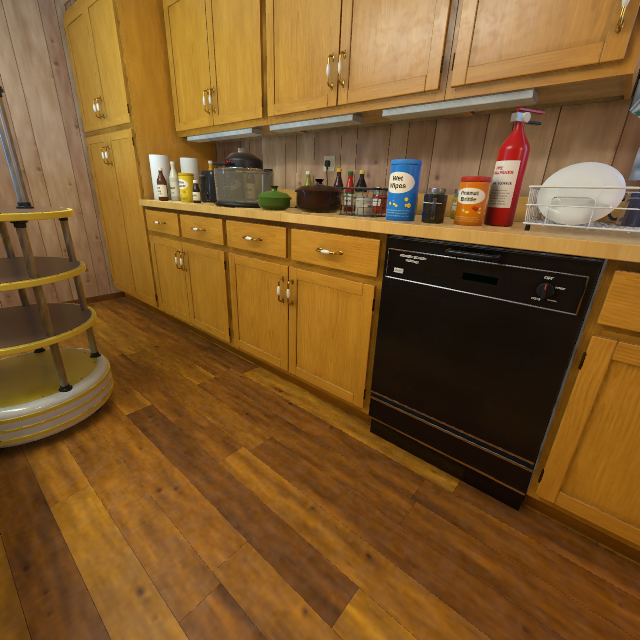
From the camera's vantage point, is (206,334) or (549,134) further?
(206,334)

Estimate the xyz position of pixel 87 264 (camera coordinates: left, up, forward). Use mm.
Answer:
(2030, 485, 2890)

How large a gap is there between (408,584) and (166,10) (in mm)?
3114

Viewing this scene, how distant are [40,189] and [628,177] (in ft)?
11.595

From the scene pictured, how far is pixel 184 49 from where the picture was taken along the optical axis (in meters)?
2.042

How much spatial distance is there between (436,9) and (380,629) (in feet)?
6.132

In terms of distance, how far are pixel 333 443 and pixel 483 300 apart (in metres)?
0.841

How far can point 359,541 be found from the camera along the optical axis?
1.019 m

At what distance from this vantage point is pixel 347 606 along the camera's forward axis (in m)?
0.857

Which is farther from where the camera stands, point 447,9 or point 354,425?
point 354,425

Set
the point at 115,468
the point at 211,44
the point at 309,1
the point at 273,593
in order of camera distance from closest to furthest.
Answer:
the point at 273,593, the point at 115,468, the point at 309,1, the point at 211,44

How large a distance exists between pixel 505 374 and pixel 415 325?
0.315 meters

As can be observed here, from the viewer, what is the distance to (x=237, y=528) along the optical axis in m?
1.044

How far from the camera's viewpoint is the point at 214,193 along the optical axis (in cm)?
203.8

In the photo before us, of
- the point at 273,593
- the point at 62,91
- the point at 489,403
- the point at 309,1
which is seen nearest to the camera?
the point at 273,593

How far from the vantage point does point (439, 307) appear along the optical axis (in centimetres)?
109.6

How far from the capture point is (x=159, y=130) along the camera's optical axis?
7.363 ft

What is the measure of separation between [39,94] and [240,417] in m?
2.796

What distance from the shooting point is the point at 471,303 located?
102.6 centimetres

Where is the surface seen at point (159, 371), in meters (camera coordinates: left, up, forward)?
(0.929, -0.298, 1.917)

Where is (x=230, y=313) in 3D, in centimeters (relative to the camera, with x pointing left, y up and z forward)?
(52.8, 3.8, 195.2)

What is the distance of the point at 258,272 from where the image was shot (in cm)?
167.2

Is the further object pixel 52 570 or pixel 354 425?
pixel 354 425
